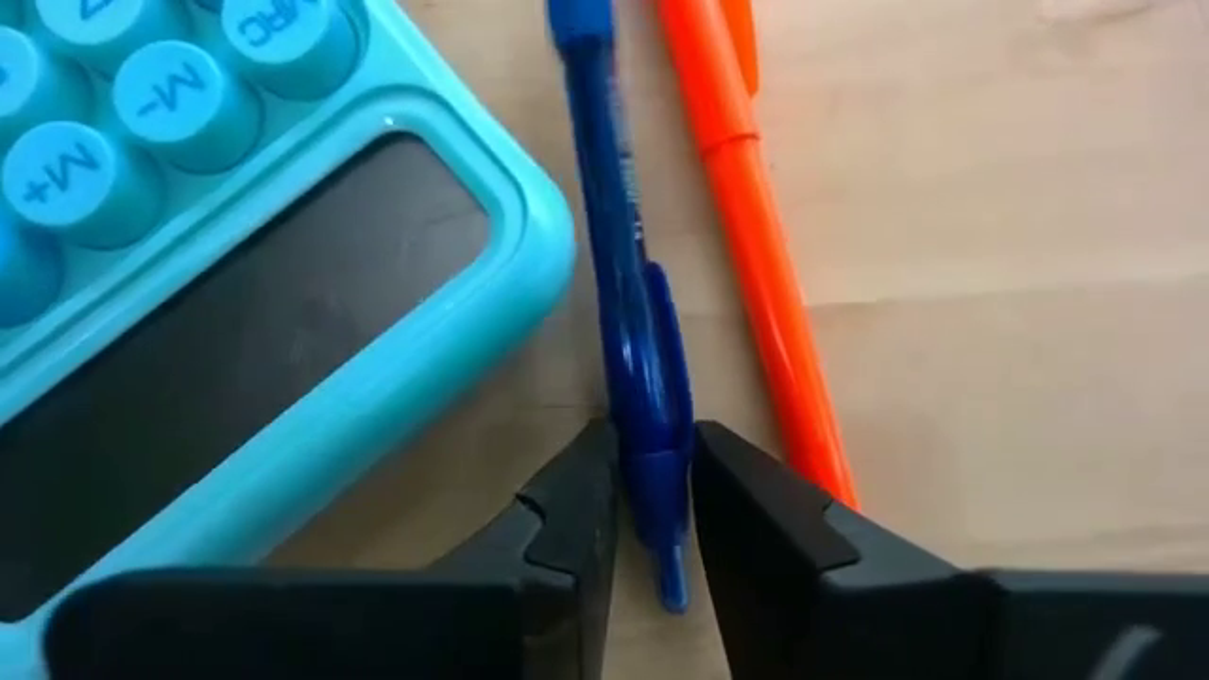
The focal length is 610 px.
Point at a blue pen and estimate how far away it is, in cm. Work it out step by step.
Location: (624, 305)
Edge pixels: (599, 309), (669, 298)
Size in pixels = √((669 - 599)² + (309 - 298)²) = 71 px
True size ≈ 1.2 cm
Depth = focal length · true size / size in pixels = 610 · 1.2 / 71 = 10.3 cm
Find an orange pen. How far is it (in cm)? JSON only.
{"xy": [756, 267], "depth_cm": 11.1}
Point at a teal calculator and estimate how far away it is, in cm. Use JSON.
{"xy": [229, 284], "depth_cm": 9.1}
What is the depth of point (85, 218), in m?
0.087
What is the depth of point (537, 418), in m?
0.116
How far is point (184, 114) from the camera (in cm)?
8.8
